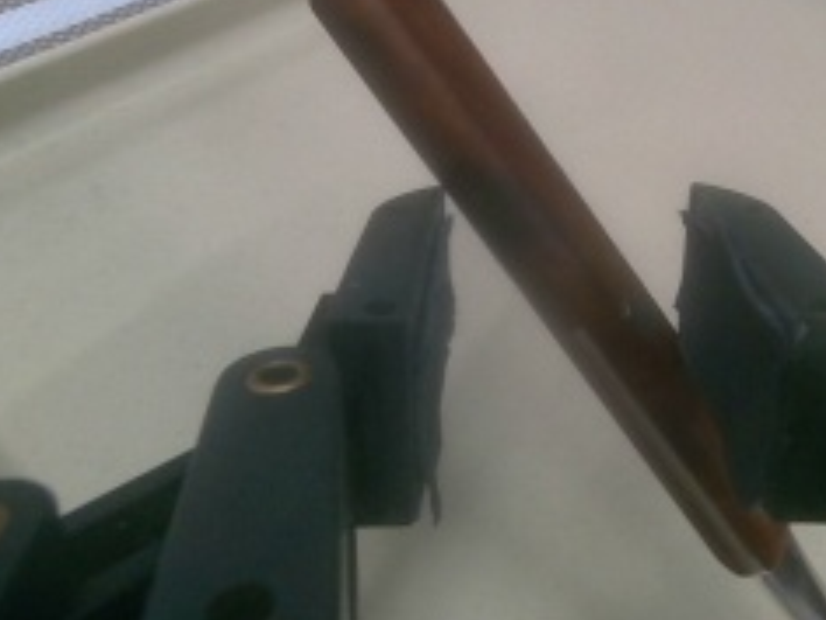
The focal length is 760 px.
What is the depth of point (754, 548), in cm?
9.9
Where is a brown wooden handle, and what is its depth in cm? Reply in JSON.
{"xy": [383, 12], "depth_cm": 8.3}
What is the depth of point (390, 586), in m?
0.120
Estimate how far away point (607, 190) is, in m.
0.184
